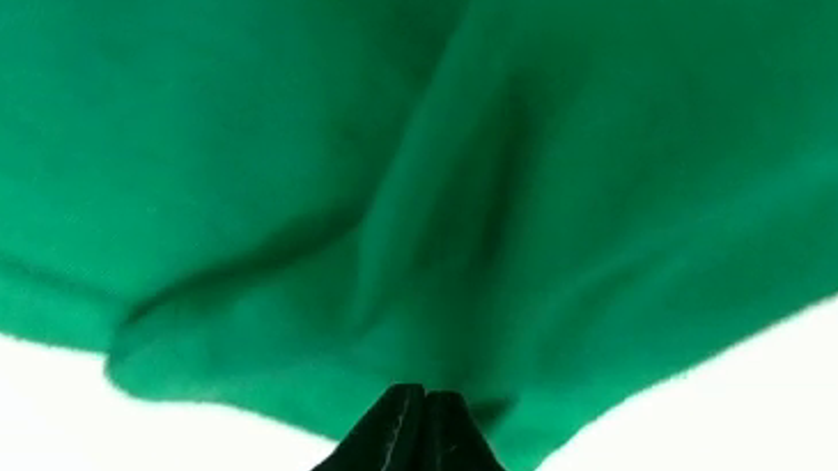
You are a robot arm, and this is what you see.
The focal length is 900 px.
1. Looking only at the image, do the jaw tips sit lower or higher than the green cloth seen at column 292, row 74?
Lower.
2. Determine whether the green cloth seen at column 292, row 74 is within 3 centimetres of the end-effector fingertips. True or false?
False.
